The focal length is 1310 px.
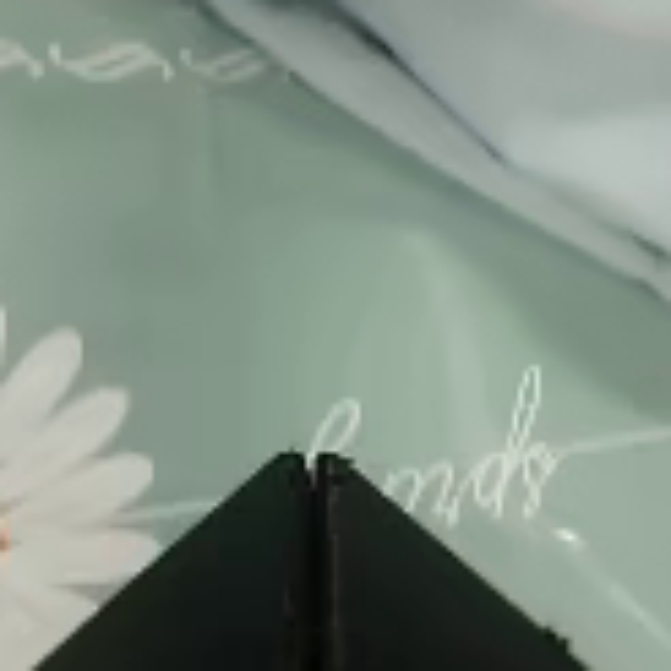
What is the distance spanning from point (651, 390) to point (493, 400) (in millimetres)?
62

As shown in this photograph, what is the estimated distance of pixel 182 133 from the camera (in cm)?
34.3

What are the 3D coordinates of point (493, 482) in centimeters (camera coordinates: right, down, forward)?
(4.7, 4.4, 39.4)

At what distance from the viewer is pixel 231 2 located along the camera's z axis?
1.140 feet

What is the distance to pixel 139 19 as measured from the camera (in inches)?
13.20

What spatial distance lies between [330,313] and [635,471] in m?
0.123

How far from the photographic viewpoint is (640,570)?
423 mm

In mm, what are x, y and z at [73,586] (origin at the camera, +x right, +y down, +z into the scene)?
(-66, 63, 332)

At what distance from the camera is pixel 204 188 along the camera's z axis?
34.6 centimetres

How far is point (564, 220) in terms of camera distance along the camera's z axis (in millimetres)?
404

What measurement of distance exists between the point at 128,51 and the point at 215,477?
0.114 metres

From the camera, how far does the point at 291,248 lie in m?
0.359

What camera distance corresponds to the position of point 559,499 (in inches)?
16.00

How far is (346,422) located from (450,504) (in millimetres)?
43

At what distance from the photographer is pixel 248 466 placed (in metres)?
0.355

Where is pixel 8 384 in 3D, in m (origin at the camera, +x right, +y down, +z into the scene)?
(-0.080, 0.012, 0.322)

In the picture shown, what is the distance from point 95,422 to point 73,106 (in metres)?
0.080

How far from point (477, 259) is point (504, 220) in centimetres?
1.5
